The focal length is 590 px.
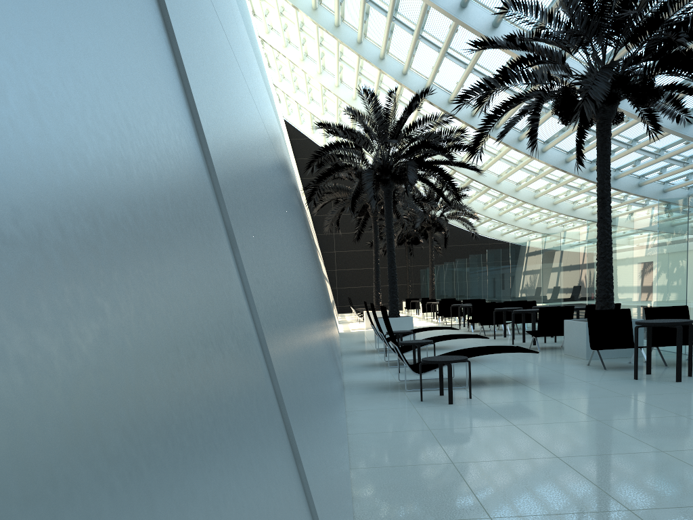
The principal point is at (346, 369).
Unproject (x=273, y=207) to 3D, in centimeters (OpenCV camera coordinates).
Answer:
(-51, -115, 417)

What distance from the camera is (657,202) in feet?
78.5

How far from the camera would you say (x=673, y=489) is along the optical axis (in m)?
3.77

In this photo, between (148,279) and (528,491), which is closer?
(148,279)

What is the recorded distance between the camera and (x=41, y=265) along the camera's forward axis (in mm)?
604

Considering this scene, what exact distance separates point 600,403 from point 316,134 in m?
36.2

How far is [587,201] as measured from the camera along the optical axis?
86.4 feet

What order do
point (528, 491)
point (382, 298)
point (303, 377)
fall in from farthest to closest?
point (382, 298) → point (528, 491) → point (303, 377)

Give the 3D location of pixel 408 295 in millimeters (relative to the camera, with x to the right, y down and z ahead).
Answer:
(3945, -4732, 37592)

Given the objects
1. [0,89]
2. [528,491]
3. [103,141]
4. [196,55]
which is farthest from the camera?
[528,491]

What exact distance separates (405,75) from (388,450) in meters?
19.6

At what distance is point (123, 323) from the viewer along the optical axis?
2.57ft

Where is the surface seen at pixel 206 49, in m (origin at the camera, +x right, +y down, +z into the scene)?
(-0.61, -1.40, 2.58)

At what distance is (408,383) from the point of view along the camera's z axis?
8.62 meters

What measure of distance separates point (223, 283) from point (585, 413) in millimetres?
5336

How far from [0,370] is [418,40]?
845 inches

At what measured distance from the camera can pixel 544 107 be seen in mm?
18455

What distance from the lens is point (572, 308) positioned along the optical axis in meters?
11.7

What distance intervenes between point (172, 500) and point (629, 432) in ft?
17.1

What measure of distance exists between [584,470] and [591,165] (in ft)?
67.3

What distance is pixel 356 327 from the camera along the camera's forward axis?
23514 millimetres

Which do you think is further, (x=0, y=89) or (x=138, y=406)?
(x=138, y=406)

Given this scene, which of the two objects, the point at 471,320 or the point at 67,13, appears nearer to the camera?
the point at 67,13
